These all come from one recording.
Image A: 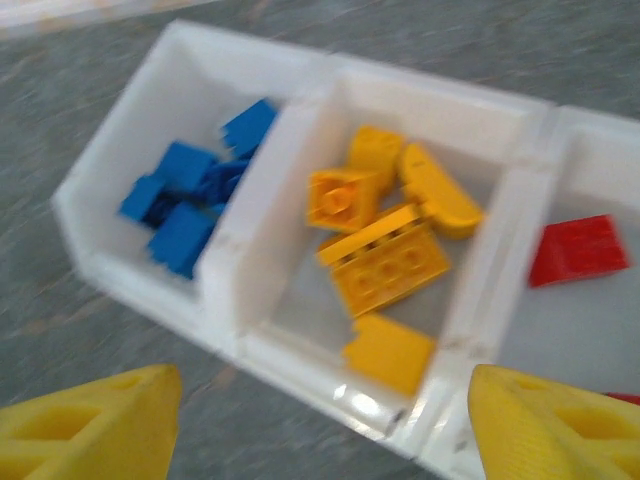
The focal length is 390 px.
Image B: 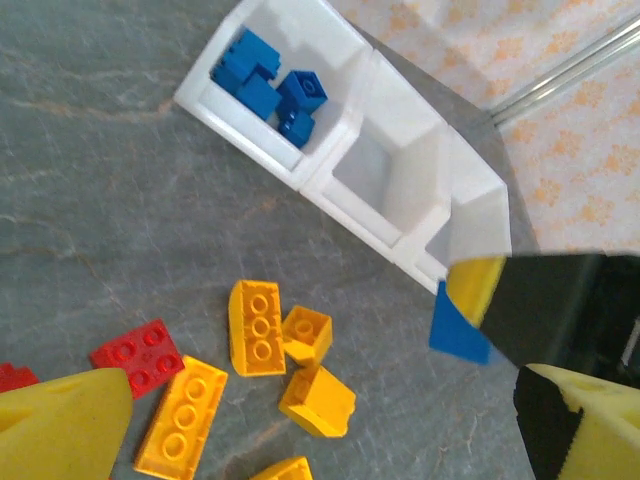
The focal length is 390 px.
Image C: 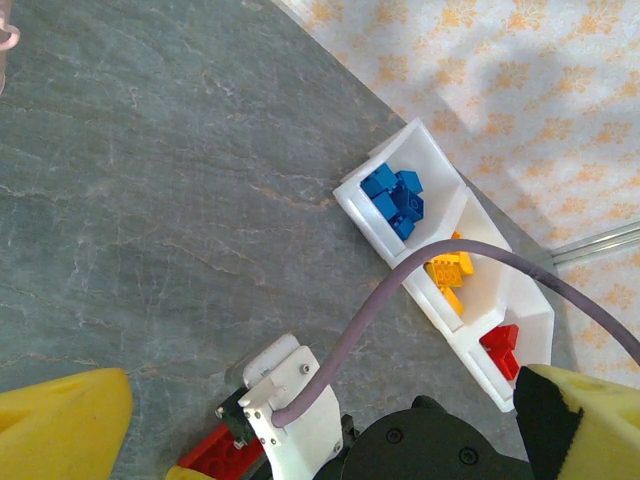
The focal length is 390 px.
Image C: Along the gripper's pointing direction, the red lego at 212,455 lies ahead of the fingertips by 4.2 inches.
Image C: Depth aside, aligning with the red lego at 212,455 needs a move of 2.9 inches to the left and 7.0 inches down.
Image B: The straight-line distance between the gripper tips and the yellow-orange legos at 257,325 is 7.4 inches.
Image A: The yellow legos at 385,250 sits 9.2 inches from the camera.
